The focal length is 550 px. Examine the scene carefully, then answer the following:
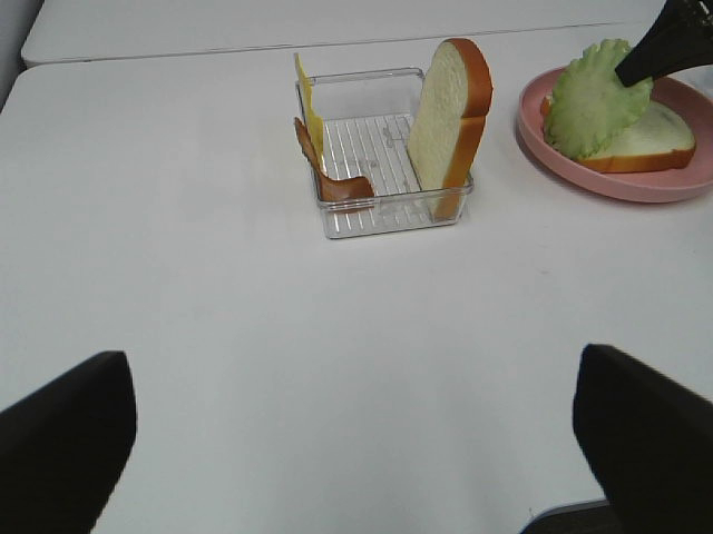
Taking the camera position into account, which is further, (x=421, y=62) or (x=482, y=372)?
(x=421, y=62)

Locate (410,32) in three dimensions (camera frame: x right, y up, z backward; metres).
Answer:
(0.073, 0.275, -0.723)

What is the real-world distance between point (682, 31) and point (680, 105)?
0.18m

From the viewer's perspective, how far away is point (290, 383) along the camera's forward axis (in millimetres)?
388

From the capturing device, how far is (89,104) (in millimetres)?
605

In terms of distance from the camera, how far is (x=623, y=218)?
50.2cm

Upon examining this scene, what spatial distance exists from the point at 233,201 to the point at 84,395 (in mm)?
421

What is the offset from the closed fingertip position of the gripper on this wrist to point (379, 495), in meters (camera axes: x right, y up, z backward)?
(0.015, -0.124, -0.219)

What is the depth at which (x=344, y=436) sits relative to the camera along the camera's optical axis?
0.36 m

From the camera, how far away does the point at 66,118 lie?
0.59 meters

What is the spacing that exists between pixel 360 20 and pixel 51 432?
732 millimetres

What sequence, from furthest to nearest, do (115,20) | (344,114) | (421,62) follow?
1. (115,20)
2. (421,62)
3. (344,114)

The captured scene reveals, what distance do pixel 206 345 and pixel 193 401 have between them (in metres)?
0.04

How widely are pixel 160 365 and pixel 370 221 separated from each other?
203 millimetres

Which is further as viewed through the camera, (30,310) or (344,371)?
(30,310)

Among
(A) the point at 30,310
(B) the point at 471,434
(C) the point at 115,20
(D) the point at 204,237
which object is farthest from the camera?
(C) the point at 115,20

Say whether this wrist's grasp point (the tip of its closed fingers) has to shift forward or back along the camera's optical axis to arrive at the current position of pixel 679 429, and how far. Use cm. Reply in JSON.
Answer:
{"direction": "back", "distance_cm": 3.3}

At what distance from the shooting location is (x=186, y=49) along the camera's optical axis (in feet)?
2.25

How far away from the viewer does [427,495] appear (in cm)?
34.0

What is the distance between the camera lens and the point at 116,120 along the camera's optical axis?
1.924 ft

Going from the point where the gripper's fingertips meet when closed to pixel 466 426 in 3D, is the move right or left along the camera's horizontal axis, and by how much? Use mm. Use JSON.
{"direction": "right", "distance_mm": 75}

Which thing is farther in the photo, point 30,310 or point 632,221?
point 632,221

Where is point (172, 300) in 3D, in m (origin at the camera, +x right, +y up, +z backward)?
(-0.144, -0.046, -0.435)

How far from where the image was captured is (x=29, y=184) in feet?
1.70

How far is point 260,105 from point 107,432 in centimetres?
54.1

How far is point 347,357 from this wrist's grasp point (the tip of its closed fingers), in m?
0.29

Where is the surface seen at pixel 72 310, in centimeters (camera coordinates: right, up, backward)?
(-21.7, -5.3, -42.7)
